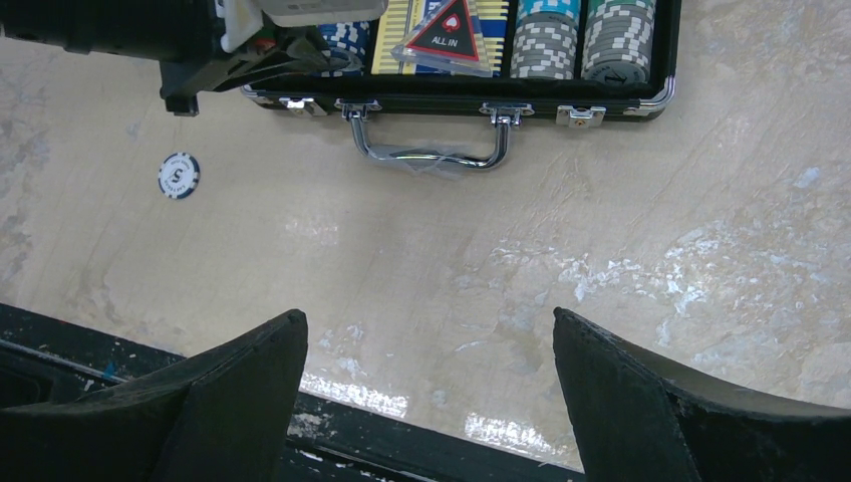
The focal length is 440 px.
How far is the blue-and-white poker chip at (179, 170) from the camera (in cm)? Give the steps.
Real span ≈ 3.9 cm
Edge pixels: (179, 153), (179, 198)
Apparent span = 198 − 153 = 45 px
Depth = focal length × real span / apparent span = 440 × 3.9 / 45 = 38.1 cm
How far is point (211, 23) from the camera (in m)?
0.168
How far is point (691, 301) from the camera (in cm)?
26.8
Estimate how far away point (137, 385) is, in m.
0.081
